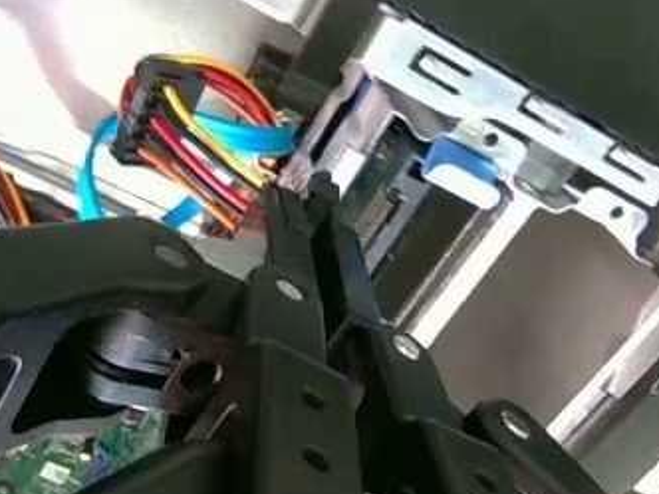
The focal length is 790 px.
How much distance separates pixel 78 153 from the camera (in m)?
0.33

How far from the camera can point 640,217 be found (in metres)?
0.19

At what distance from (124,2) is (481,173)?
0.19m

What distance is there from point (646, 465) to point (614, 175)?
0.257ft

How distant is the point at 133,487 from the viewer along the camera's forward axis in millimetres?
75

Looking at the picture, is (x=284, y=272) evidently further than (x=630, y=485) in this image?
No

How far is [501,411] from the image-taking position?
122 millimetres

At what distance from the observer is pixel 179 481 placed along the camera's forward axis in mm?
79

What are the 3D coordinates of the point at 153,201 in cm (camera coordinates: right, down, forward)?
(-7.7, -2.0, 33.9)

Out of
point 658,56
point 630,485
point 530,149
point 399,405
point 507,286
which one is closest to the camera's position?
point 399,405

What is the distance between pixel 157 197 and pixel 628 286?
0.20 meters

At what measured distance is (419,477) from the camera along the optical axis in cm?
9.7

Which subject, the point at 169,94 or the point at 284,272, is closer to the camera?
the point at 284,272

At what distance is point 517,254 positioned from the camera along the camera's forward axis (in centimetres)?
29.7

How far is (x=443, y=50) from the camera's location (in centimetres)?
15.4

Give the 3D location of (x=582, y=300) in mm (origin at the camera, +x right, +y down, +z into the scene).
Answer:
(75, 16, 244)

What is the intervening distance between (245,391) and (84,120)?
25.9 cm

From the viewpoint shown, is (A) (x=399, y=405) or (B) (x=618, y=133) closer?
(A) (x=399, y=405)

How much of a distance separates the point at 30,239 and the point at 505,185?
0.403 ft

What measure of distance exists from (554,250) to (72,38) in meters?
0.20

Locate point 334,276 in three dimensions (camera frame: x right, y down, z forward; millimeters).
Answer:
(1, 6, 148)

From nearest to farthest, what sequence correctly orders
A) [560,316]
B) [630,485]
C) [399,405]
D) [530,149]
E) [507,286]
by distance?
[399,405] → [530,149] → [630,485] → [560,316] → [507,286]

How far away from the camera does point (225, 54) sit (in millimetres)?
320
